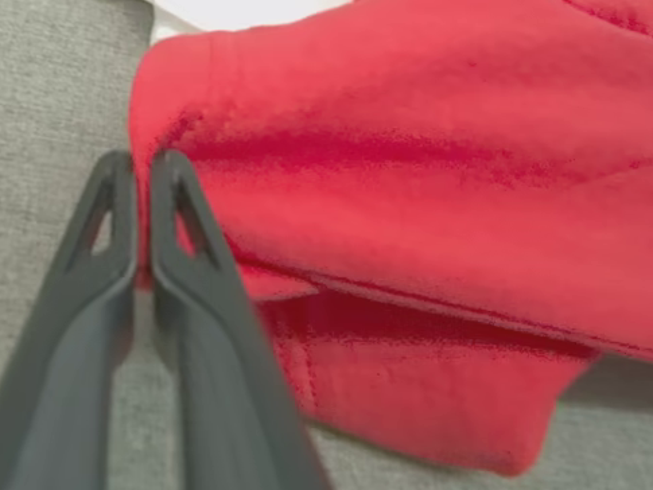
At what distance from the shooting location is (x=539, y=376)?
163 millimetres

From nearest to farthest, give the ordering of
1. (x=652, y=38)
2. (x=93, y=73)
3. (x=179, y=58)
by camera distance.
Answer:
(x=179, y=58) → (x=93, y=73) → (x=652, y=38)

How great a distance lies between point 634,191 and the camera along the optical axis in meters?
0.201

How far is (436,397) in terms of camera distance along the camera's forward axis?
0.157 meters

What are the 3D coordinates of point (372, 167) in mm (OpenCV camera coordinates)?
(10, -18, 162)

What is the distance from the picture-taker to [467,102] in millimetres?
173

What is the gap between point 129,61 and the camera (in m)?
0.187

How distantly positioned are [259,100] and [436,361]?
6.7 centimetres

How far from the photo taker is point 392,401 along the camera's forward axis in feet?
0.508

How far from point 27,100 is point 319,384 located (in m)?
0.102

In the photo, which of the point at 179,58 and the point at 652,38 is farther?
the point at 652,38

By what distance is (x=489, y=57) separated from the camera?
17.6 centimetres

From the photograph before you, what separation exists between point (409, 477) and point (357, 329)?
0.032 m

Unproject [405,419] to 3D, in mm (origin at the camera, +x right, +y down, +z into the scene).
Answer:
(15, 36, 155)

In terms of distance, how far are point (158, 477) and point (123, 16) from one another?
0.140 meters

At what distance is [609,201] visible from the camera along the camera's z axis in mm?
194

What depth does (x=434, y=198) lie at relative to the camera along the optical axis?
0.166m

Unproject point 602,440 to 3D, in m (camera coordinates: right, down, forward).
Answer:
(0.061, 0.044, 0.185)

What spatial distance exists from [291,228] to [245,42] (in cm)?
4.7

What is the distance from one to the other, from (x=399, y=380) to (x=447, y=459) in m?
0.019

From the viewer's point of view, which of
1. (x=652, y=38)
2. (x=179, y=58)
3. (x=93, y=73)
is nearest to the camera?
(x=179, y=58)

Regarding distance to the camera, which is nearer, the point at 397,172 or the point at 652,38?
the point at 397,172
